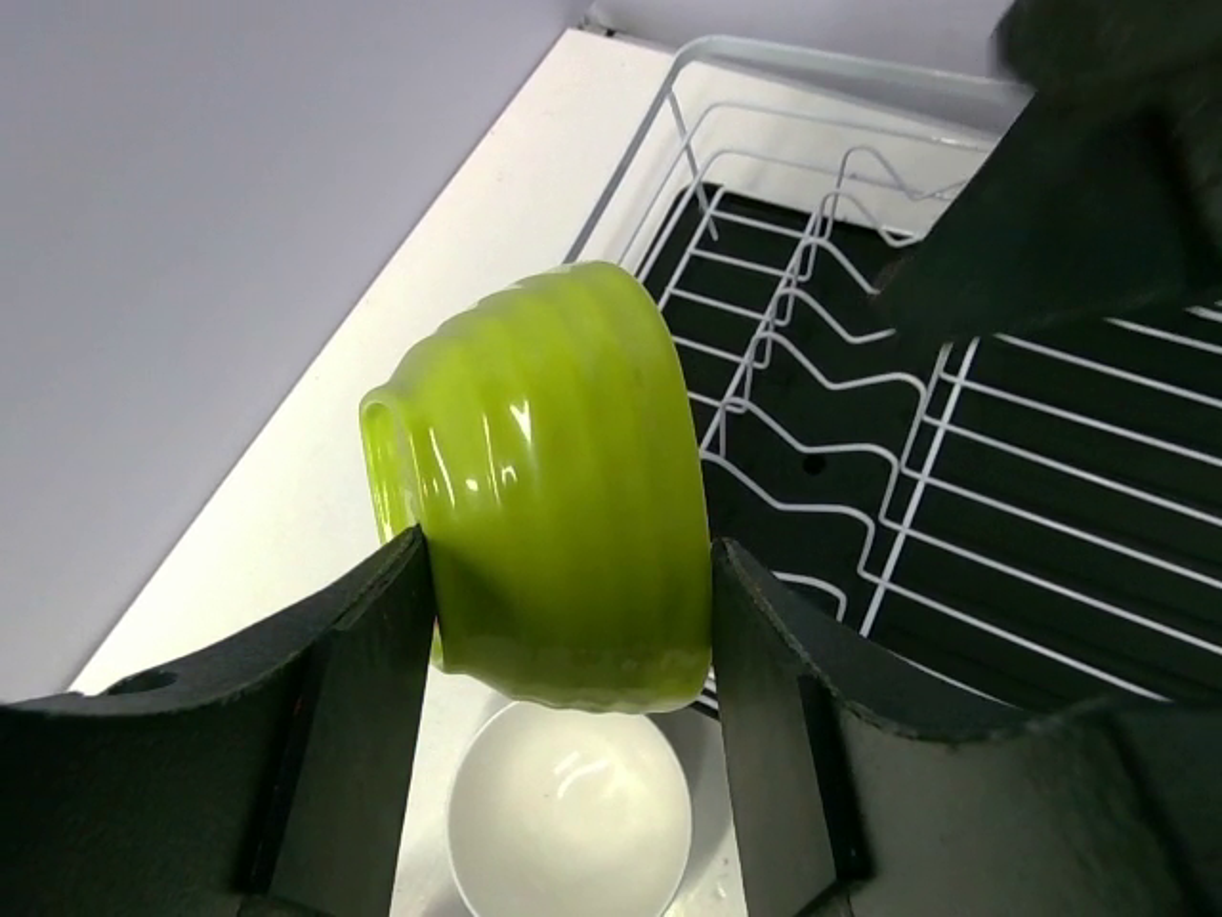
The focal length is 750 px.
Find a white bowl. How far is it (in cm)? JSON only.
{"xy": [569, 803], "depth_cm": 38.4}
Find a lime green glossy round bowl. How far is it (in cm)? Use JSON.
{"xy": [527, 434], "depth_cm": 13.3}
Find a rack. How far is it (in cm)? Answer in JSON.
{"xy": [999, 505], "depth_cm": 36.0}
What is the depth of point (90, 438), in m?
0.434
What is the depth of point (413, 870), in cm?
40.9
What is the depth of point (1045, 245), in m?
0.151
